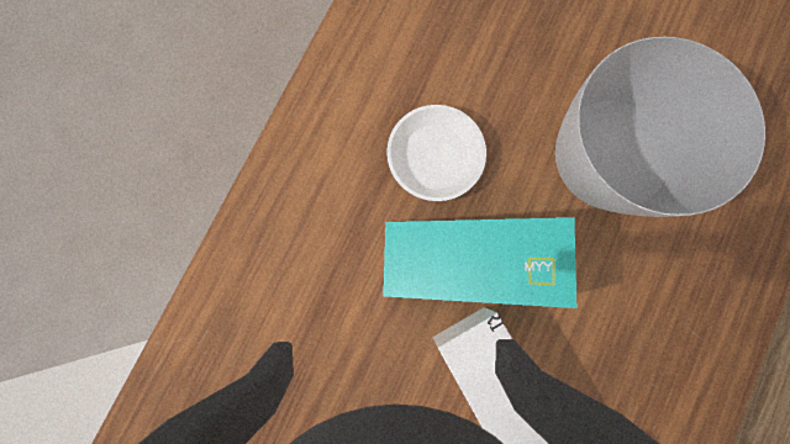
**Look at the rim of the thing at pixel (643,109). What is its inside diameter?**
14.3 cm

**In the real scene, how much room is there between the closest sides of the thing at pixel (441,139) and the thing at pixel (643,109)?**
6.6 cm

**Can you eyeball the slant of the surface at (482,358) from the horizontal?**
0°

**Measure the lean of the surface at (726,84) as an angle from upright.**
6°

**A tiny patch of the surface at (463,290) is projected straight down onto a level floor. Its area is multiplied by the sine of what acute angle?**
66°

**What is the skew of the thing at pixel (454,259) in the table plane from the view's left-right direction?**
2°

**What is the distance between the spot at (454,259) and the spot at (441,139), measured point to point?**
12.2 cm

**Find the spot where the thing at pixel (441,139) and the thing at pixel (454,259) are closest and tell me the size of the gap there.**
1.9 cm

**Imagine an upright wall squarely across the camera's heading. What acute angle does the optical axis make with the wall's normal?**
83°

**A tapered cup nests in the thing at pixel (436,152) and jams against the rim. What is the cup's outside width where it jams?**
8.8 cm

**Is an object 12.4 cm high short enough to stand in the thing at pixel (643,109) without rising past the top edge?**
no

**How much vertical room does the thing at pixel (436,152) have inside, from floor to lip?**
1.6 cm

